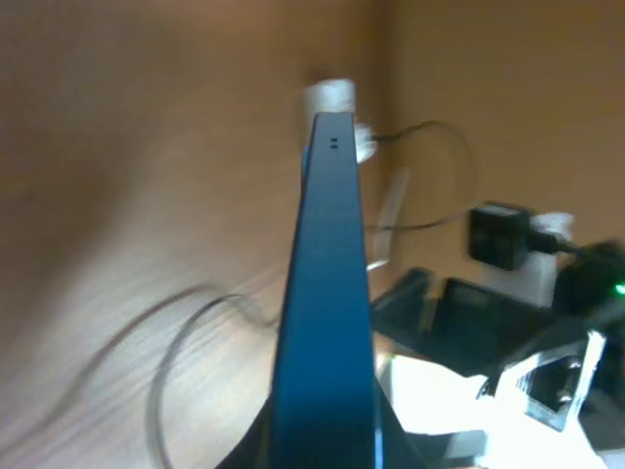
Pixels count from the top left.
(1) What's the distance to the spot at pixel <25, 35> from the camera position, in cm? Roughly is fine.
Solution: Approx. 24 cm.
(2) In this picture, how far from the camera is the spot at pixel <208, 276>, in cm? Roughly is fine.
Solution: Approx. 38 cm.
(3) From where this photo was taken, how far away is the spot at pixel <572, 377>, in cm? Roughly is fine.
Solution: Approx. 24 cm.
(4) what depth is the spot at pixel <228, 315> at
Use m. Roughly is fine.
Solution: Approx. 0.41 m.
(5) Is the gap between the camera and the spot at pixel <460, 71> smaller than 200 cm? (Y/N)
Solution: Y.
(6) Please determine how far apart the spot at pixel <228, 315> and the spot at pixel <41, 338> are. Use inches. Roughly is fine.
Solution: Approx. 7 in.
